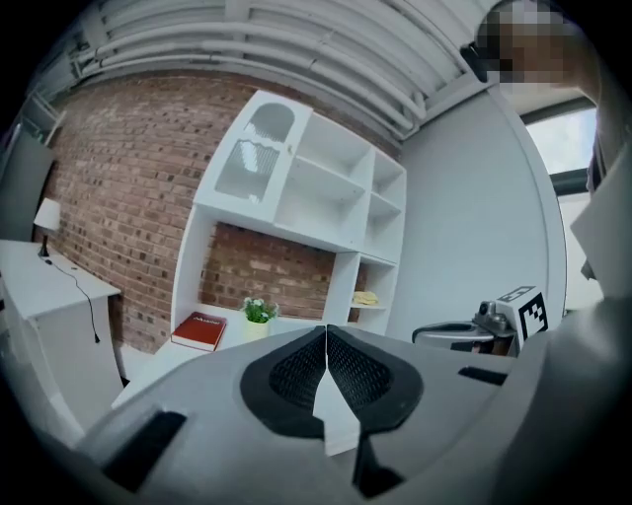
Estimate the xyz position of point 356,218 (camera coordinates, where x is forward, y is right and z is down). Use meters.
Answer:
(0.740, 0.189, -0.174)

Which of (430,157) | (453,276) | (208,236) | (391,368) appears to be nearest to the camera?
(391,368)

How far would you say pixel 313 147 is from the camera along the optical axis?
0.835 m

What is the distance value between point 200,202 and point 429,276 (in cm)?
127.3

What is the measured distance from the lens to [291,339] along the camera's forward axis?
8.9cm

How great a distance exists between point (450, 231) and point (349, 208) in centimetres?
69.1

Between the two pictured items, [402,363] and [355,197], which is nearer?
[402,363]

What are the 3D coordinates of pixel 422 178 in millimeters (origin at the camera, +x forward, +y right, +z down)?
(1038, 858, -628)

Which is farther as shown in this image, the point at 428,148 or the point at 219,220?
the point at 428,148

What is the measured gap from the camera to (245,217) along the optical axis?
1.636 feet

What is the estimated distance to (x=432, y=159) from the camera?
950mm

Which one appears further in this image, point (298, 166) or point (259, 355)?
point (298, 166)

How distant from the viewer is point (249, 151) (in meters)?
0.483

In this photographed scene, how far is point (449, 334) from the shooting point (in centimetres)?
13.6

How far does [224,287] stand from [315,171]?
0.751 metres

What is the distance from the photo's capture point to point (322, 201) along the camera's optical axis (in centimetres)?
86.1

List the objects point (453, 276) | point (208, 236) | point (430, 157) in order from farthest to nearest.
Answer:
1. point (430, 157)
2. point (453, 276)
3. point (208, 236)

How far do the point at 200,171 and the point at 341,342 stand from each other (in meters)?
1.033

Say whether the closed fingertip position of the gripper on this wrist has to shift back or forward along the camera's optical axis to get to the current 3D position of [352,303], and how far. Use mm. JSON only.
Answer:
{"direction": "forward", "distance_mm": 563}

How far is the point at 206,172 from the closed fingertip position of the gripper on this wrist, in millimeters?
617

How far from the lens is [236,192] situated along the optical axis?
470 mm

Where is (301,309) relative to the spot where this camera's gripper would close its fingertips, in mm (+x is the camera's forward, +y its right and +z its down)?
(760, -119, 292)

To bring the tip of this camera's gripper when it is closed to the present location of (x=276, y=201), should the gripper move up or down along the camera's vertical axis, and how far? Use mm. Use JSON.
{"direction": "up", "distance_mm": 239}

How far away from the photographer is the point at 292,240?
802 millimetres

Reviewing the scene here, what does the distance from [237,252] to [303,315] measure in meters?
0.534

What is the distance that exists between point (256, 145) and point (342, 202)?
1.853 feet

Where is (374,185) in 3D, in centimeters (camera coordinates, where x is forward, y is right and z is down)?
(103.1, 41.0, -50.1)
